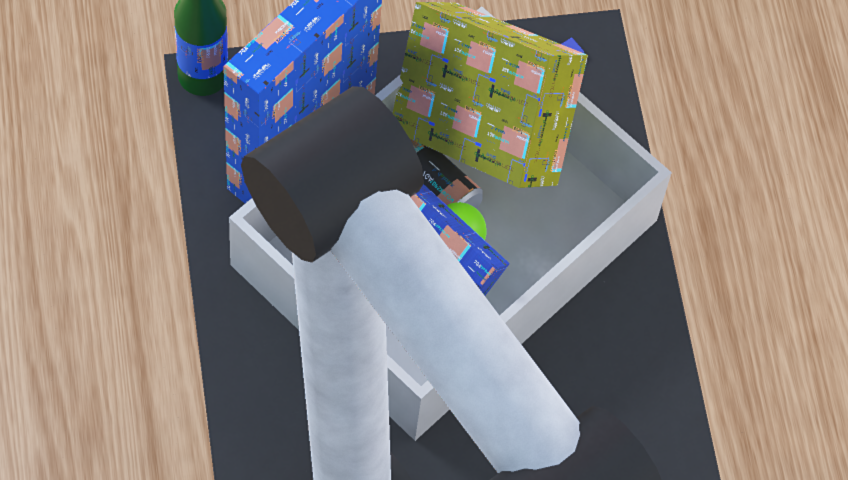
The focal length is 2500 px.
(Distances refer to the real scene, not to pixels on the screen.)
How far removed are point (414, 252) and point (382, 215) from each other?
4.0cm

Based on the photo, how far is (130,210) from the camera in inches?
151.80

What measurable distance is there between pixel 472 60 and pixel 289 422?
451mm

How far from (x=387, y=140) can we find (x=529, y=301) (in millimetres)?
730

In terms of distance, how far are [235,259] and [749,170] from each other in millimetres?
1336

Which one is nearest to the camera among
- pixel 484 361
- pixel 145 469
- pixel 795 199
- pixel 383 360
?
pixel 484 361

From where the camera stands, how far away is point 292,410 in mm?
2788

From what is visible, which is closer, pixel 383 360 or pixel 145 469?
pixel 383 360

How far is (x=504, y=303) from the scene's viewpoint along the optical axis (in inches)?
112.54

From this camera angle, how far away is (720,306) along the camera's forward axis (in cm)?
384.0

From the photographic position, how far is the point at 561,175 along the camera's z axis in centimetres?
293.7

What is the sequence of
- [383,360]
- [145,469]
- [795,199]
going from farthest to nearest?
[795,199] → [145,469] → [383,360]

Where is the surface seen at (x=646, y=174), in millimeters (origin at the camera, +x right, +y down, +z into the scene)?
(253, -74, 2840)

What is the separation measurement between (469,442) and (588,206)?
33.0cm

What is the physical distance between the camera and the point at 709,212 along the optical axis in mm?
3912

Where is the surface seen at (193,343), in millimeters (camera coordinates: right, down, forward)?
(-347, 156, 3762)

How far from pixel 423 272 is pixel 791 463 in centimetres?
180.8

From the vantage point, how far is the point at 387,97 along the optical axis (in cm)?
284.0

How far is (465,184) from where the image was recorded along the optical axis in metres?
2.845

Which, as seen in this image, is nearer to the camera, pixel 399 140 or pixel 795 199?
pixel 399 140

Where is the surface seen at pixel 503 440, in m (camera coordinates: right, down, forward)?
(0.065, 0.164, 2.041)

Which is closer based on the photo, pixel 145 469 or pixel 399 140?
pixel 399 140

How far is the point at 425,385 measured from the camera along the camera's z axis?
2.680 metres
